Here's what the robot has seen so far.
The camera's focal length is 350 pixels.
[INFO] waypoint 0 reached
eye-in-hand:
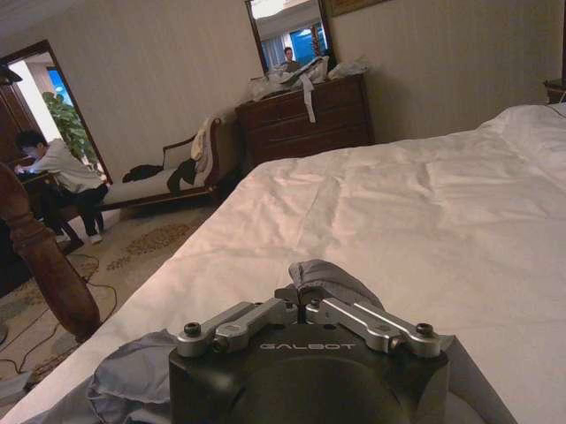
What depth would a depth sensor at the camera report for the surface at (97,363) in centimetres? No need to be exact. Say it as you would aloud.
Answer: Sixty-four centimetres
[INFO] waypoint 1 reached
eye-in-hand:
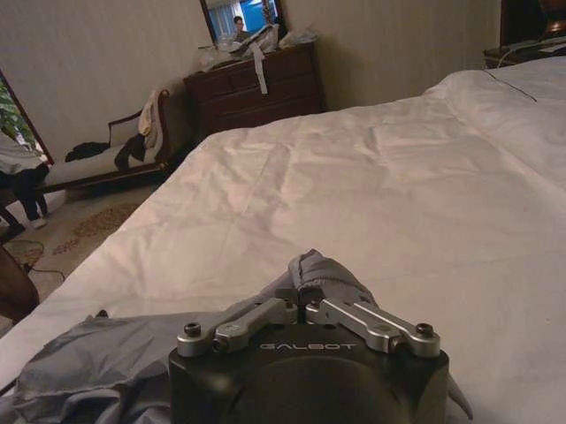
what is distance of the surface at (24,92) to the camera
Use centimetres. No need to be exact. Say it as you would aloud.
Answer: Three hundred eighty-two centimetres
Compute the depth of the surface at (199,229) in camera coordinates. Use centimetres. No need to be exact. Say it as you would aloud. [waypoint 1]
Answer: Eighty-two centimetres
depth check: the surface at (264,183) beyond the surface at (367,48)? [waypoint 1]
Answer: Nope
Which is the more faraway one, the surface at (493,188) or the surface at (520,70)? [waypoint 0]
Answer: The surface at (520,70)
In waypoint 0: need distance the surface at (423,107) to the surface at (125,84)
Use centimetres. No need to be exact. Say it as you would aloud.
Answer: Three hundred twenty-four centimetres
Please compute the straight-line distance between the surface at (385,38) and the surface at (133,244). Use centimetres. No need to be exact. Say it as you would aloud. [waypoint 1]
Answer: Three hundred nineteen centimetres
